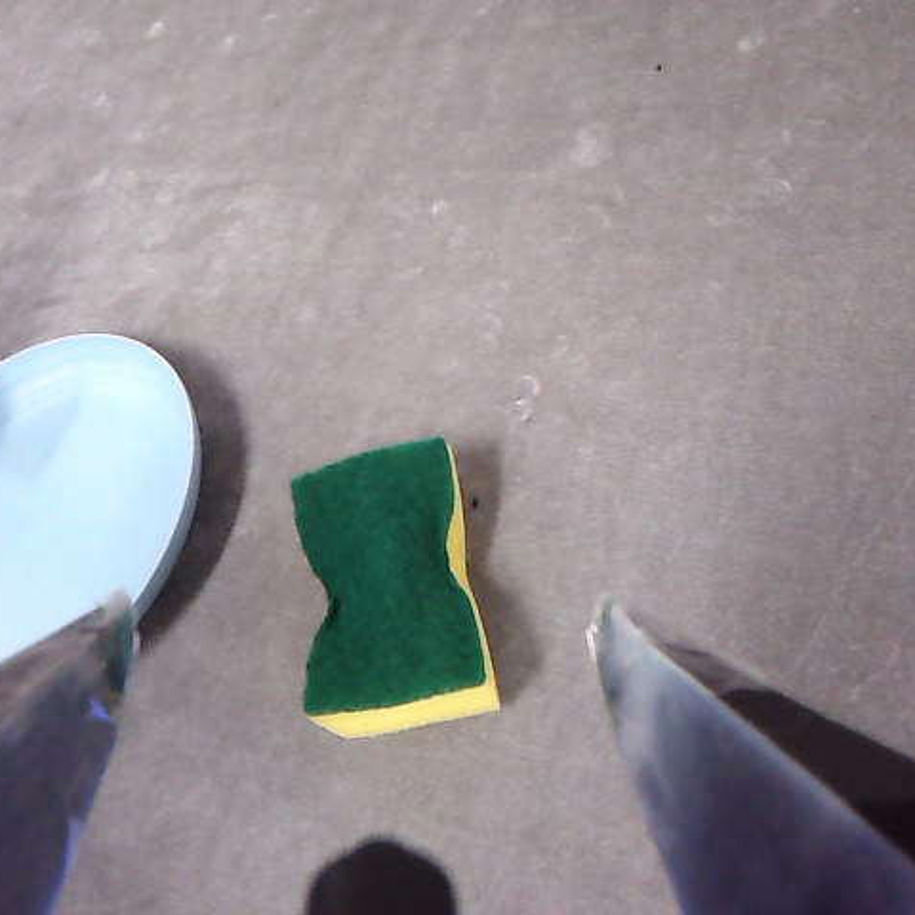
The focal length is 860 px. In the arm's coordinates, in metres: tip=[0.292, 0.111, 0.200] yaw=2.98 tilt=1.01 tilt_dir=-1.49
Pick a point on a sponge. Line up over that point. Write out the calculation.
Sponge: pixel (401, 662)
Spot straight below the gripper: (560, 839)
Offset right in the picture ≈ -0.042 m
Offset up in the picture ≈ 0.051 m
Picture right, in the arm's axes = (cos(yaw), sin(yaw)) = (cos(2.98), sin(2.98)) = (-0.987, 0.161)
Picture up, in the arm's axes = (-sin(yaw), cos(yaw)) = (-0.161, -0.987)
Move = offset right × picture right + offset up × picture up = -0.042 × (-0.987, 0.161) + 0.051 × (-0.161, -0.987) = (0.033, -0.057) m
Target = tip + move = (0.292, 0.111) + (0.033, -0.057) = (0.325, 0.054) m
Length of the move = √(0.033² + (-0.057)²) = 0.066 m
Lined up to begin with (within 0.02 m)? 0.066 ≥ 0.02, so no
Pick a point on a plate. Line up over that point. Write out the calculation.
Plate: pixel (67, 504)
Spot straight below the gripper: (560, 839)
Offset right in the picture ≈ -0.221 m
Offset up in the picture ≈ 0.163 m
Picture right, in the arm's axes = (cos(yaw), sin(yaw)) = (cos(2.98), sin(2.98)) = (-0.987, 0.161)
Picture up, in the arm's axes = (-sin(yaw), cos(yaw)) = (-0.161, -0.987)
Move = offset right × picture right + offset up × picture up = -0.221 × (-0.987, 0.161) + 0.163 × (-0.161, -0.987) = (0.192, -0.196) m
Target = tip + move = (0.292, 0.111) + (0.192, -0.196) = (0.484, -0.085) m
Length of the move = √(0.192² + (-0.196)²) = 0.274 m
Lined up to begin with (within 0.02 m)? 0.274 ≥ 0.02, so no
